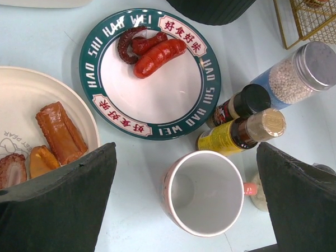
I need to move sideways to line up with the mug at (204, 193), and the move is 2 cm right.
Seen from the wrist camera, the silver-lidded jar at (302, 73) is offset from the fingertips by 13 cm right.
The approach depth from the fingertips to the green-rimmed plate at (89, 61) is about 18 cm.
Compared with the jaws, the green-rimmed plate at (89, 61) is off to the left.
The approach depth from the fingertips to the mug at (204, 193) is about 4 cm.
